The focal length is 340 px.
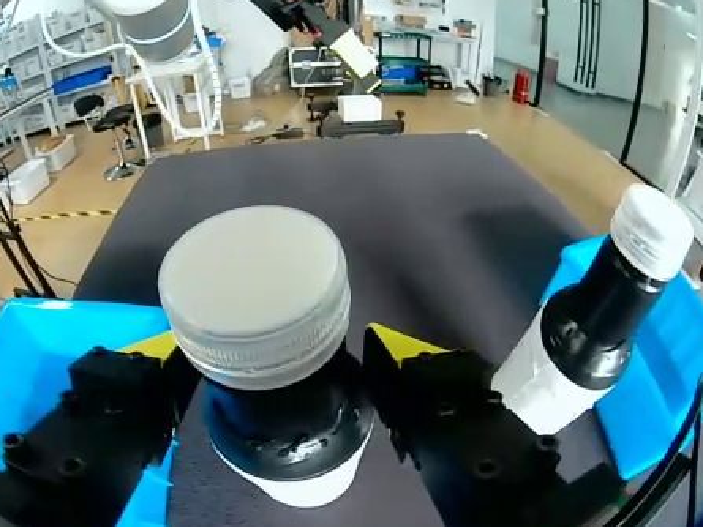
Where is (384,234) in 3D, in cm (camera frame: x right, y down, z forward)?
(3.9, -3.4, 39.2)

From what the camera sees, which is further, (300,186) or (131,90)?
(131,90)

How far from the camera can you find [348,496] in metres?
0.18

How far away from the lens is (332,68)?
3.15 m

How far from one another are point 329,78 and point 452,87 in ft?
5.77

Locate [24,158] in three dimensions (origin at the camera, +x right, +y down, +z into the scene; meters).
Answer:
(-3.364, -0.956, 2.085)

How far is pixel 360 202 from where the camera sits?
0.44m

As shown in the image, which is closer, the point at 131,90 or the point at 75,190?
the point at 131,90

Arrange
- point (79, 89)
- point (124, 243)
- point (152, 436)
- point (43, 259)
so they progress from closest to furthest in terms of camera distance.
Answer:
point (152, 436) < point (124, 243) < point (43, 259) < point (79, 89)

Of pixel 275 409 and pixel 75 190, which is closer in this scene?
pixel 275 409

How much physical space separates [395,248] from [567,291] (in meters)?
0.24

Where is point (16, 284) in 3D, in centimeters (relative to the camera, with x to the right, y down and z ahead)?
(-167.8, 20.7, 106.6)

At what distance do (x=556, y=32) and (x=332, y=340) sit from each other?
4.75 metres

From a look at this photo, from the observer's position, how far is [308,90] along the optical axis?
3321 mm

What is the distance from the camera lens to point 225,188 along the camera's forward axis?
0.45 metres

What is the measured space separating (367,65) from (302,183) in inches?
9.55

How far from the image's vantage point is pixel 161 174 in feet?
1.57

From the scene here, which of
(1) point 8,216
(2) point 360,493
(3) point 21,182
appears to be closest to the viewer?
(2) point 360,493

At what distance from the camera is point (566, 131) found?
2927mm

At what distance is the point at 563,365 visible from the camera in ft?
0.41

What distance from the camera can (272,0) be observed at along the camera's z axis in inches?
9.17

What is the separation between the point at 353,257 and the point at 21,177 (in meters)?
2.77

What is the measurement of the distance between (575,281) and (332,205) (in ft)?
1.00
